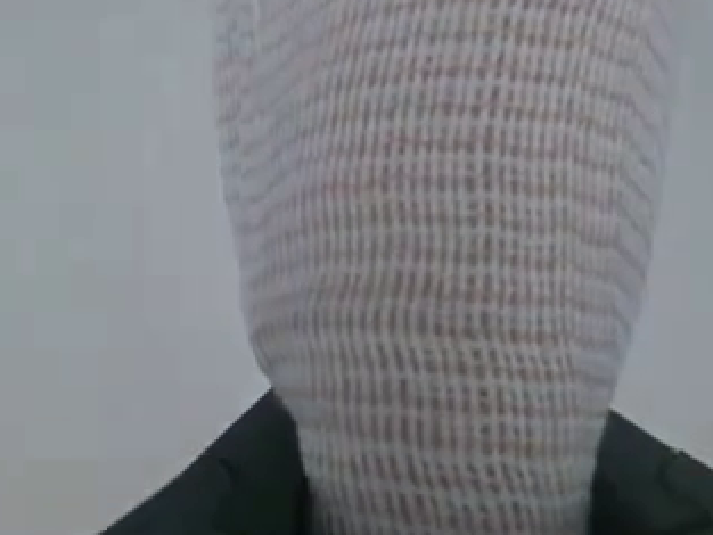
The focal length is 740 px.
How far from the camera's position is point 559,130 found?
0.07 metres

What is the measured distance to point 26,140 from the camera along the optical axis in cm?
28.8

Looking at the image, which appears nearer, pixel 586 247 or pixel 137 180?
pixel 586 247

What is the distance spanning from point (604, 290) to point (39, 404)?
10.69 inches

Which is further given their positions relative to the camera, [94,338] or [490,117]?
[94,338]

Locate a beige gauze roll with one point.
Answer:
[443, 237]

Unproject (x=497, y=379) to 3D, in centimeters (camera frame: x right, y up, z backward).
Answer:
(1.3, -1.1, -7.0)

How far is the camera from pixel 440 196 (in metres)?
0.07

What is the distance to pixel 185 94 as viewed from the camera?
31.1cm

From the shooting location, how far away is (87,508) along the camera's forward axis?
0.29 m

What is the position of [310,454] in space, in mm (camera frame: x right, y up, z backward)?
(-5, -19, -74)

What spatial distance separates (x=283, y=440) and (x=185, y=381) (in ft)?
0.80

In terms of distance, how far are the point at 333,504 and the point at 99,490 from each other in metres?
0.26

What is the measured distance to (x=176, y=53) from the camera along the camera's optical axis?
1.008ft

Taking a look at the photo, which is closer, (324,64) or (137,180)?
(324,64)

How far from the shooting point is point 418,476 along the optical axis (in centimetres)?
7.0

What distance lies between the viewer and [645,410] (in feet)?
0.98

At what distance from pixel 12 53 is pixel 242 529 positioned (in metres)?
0.28
